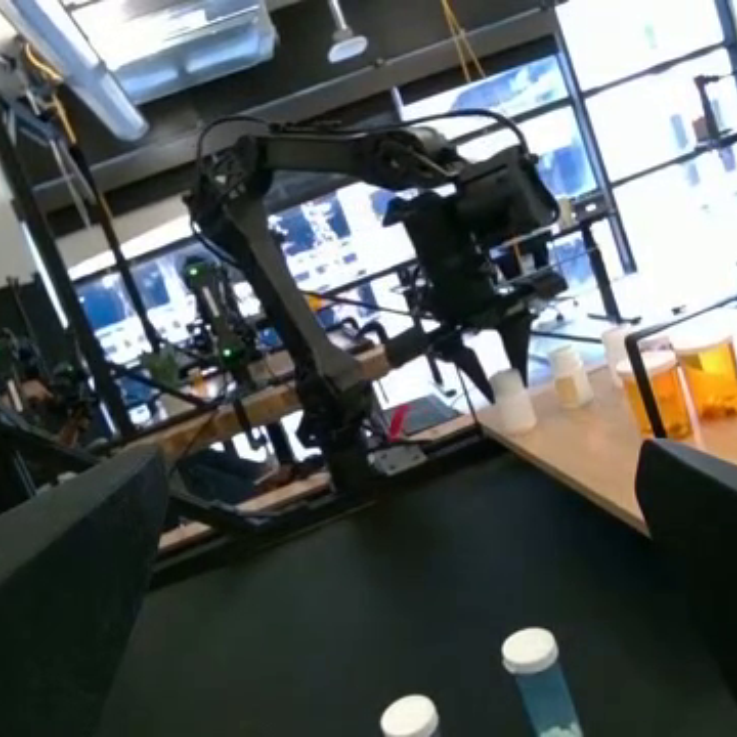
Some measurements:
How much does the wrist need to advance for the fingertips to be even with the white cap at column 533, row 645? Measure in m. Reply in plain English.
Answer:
I'd say 0.162 meters.
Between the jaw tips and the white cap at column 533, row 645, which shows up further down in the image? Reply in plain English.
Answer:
The white cap at column 533, row 645 is further down in the image.
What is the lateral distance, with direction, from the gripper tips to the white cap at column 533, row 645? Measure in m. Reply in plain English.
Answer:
That's 0.077 meters to the right.
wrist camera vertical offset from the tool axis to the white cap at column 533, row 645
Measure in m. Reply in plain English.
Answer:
0.187 meters down.
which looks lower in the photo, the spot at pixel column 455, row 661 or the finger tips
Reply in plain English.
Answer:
In the photo, the spot at pixel column 455, row 661 appears lower than the finger tips.
